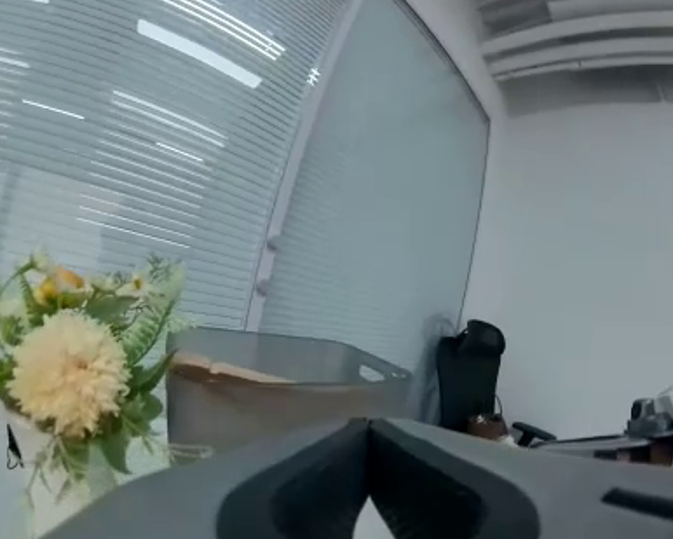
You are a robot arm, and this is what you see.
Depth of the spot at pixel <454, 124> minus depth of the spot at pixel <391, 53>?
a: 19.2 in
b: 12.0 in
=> b
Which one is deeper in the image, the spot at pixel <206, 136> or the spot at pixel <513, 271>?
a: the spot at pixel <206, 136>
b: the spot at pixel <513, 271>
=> b
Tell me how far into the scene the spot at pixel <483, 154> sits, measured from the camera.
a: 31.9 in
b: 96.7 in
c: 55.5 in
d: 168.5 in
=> c
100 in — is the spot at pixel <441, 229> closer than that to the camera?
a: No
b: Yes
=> b
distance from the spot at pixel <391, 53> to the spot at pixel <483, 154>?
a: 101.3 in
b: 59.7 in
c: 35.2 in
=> c
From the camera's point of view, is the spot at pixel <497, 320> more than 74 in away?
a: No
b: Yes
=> a
